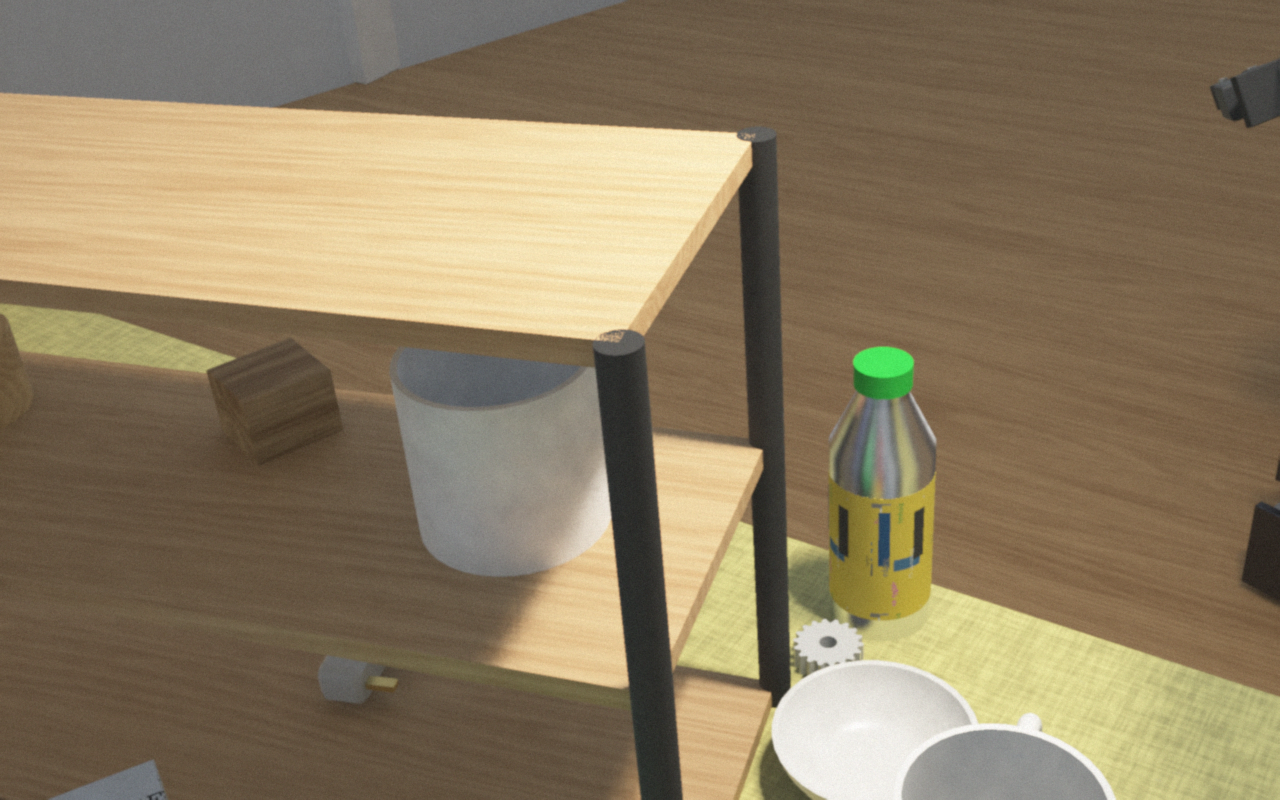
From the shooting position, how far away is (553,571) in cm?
61.5

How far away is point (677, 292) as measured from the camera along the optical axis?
8.151ft

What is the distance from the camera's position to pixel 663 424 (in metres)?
2.142

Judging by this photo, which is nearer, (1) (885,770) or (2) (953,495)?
(1) (885,770)

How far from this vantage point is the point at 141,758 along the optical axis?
0.754m

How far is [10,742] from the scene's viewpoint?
30.37 inches

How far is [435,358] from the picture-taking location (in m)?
0.639

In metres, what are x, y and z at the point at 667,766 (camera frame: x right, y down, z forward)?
(0.010, 0.139, 0.559)

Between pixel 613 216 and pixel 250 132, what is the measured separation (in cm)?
19.9

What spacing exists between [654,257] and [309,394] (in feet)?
0.821

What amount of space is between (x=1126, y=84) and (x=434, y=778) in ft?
9.168

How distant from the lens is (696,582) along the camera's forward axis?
23.71 inches

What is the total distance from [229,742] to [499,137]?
0.353m

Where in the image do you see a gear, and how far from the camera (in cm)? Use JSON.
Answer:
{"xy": [826, 646], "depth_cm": 79.4}

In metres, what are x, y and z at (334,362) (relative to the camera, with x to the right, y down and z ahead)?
(-0.493, -0.060, 2.369)

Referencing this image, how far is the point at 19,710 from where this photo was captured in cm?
79.2

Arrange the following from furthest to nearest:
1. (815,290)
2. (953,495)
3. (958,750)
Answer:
(815,290)
(953,495)
(958,750)

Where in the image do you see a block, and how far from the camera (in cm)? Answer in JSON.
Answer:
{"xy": [275, 400], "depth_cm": 69.1}

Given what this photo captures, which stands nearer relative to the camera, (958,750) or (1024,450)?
(958,750)
